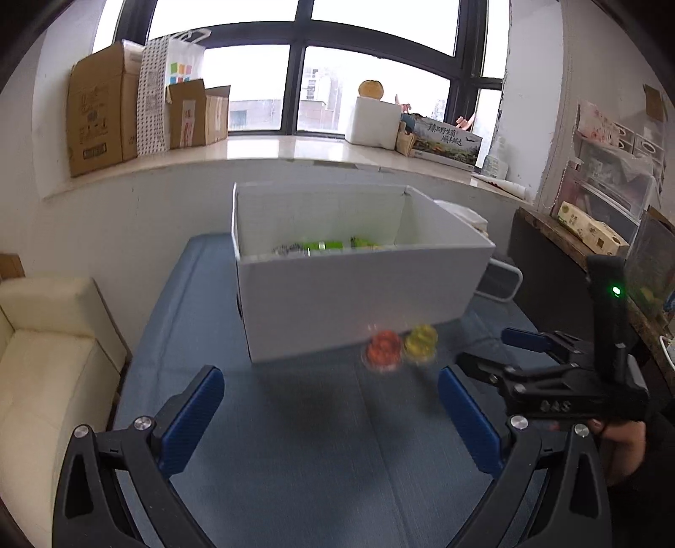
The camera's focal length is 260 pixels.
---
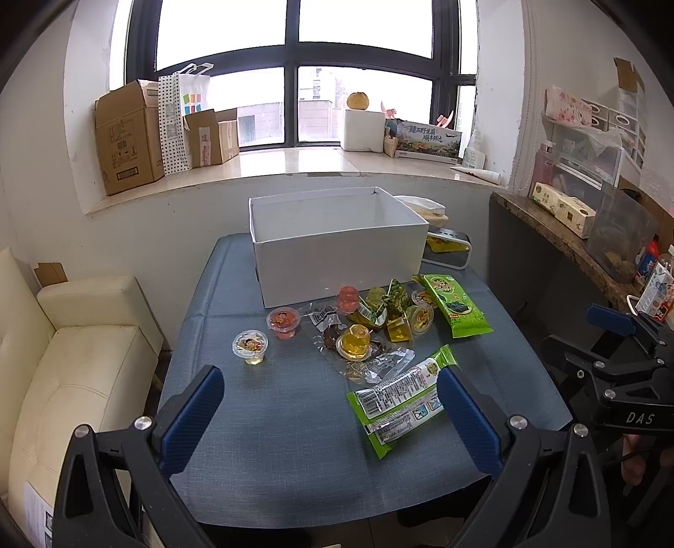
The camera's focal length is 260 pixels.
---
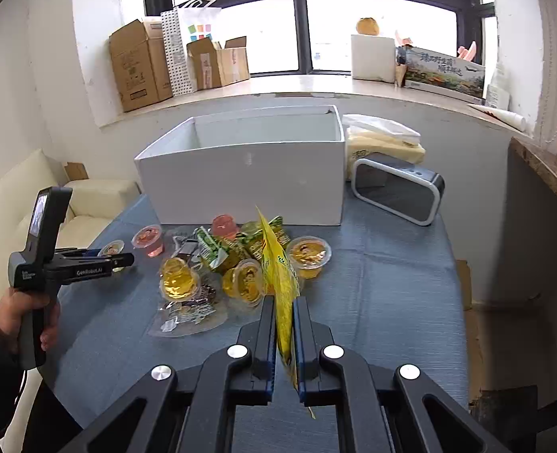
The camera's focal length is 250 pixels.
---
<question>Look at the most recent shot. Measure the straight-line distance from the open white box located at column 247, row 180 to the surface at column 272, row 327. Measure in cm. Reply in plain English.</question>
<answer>~23.6 cm</answer>
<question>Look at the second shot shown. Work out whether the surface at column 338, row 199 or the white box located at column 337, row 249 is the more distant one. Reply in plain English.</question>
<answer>the surface at column 338, row 199</answer>
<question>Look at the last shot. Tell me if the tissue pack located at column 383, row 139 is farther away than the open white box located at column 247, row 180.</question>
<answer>Yes.</answer>
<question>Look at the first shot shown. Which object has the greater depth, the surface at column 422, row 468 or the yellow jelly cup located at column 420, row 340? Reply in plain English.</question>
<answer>The yellow jelly cup located at column 420, row 340.</answer>
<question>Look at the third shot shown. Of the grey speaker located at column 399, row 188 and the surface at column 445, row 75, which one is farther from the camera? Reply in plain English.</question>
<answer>The surface at column 445, row 75, by depth.</answer>
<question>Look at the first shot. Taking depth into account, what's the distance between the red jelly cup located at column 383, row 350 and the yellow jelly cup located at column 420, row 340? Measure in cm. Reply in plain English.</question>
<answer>Straight line: 4.7 cm.</answer>
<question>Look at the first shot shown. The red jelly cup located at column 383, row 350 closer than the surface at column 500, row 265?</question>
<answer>Yes.</answer>
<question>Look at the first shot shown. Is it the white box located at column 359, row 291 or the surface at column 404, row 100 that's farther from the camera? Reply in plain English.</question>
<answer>The surface at column 404, row 100 is the farther one.</answer>
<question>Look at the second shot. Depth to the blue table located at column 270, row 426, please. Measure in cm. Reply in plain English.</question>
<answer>It's about 25.9 cm away.</answer>
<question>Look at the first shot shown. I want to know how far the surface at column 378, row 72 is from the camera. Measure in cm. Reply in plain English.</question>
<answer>76.5 cm, roughly.</answer>
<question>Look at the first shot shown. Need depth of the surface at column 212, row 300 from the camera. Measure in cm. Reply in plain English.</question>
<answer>It's about 30.6 cm away.</answer>
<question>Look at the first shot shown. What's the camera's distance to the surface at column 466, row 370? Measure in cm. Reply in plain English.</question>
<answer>Roughly 17.1 cm.</answer>
